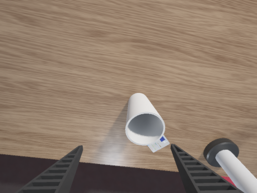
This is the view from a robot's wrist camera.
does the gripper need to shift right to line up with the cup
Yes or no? yes
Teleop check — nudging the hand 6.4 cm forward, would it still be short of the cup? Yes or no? yes
